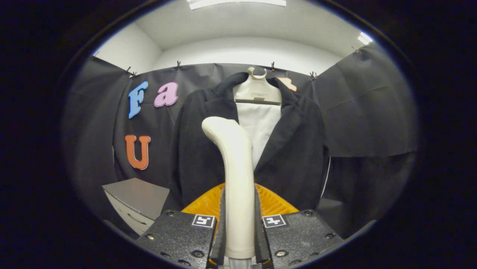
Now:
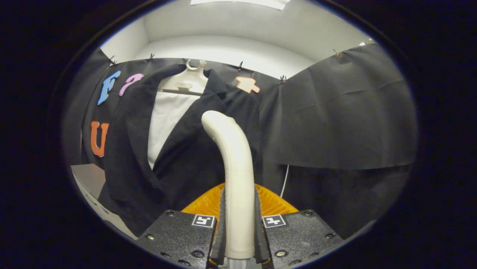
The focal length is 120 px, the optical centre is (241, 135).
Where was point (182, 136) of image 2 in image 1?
[282, 144]
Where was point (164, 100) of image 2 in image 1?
[247, 111]
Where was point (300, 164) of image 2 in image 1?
[344, 155]
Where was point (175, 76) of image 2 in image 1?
[241, 85]
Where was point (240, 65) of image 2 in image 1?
[273, 65]
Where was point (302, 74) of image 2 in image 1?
[331, 70]
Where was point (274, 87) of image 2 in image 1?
[308, 84]
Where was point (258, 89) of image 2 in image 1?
[295, 88]
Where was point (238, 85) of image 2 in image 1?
hidden
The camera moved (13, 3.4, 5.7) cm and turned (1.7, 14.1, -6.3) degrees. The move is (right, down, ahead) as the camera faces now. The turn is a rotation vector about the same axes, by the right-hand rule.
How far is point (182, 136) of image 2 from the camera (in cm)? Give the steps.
Match in image 1: (282, 144)
Lens distortion: too large to triangulate
Depth: about 20.0 cm
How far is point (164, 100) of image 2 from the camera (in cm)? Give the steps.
Match in image 1: (247, 111)
Lens distortion: too large to triangulate
Depth: about 22.3 cm
